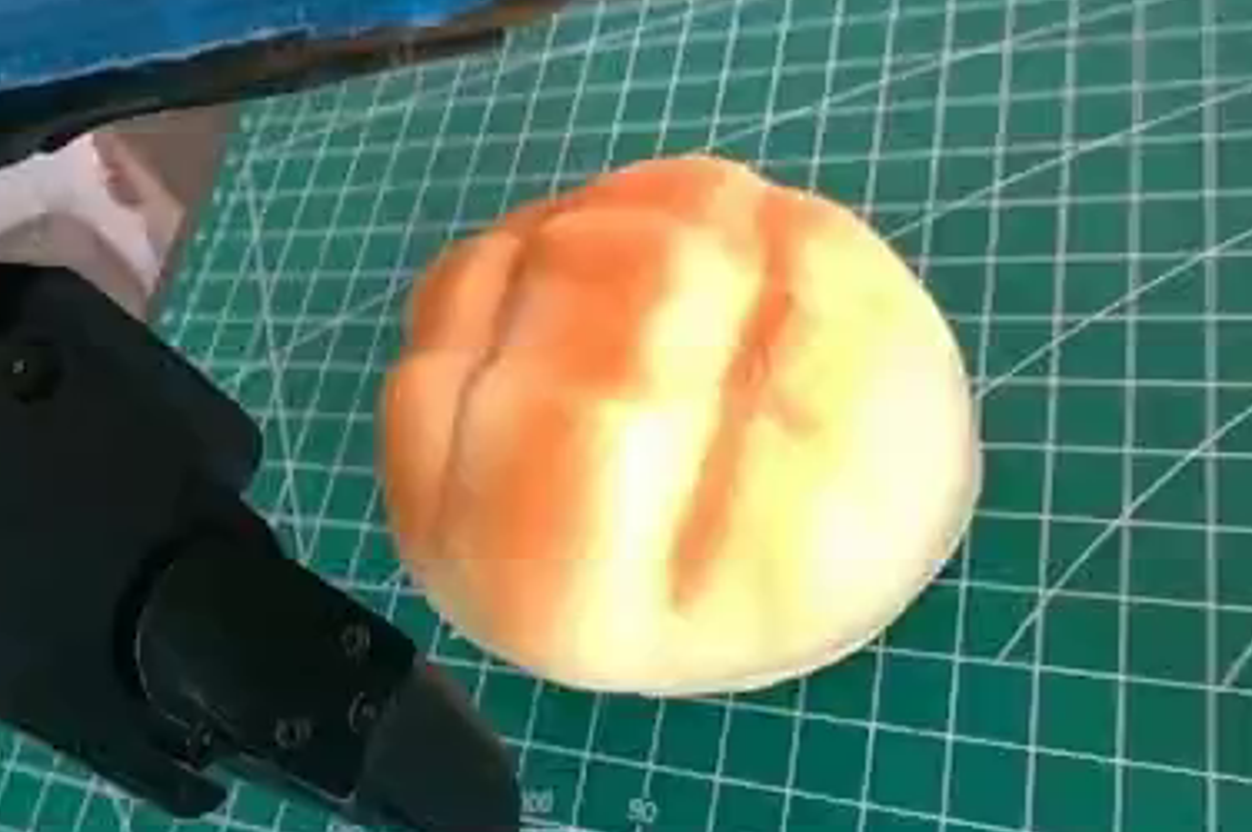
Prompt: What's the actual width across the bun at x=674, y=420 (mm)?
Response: About 75mm, judging by the image.

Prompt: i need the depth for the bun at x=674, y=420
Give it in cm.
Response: 15.1cm or so.

